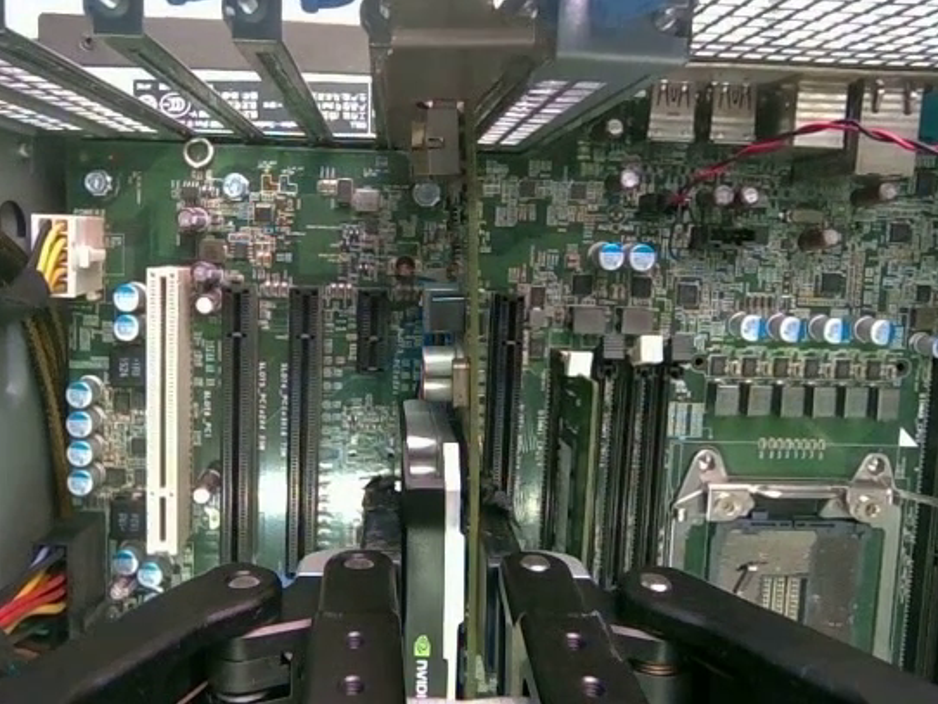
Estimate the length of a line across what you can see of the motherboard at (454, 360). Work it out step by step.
Physical span ≈ 27.4 cm
Opposite edges: (72, 335), (933, 393)
Span in the image = √((933 - 72)² + (393 - 335)²) = 863 px
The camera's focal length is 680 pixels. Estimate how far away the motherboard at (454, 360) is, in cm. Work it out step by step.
Distance from the camera = focal length · physical span / span in the image = 680 · 27.4 / 863 = 21.6 cm
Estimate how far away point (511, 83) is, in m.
0.121
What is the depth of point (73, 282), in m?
0.187
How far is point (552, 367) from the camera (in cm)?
21.4
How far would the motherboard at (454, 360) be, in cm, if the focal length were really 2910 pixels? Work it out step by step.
Distance from the camera = focal length · physical span / span in the image = 2910 · 27.4 / 863 = 92.4 cm
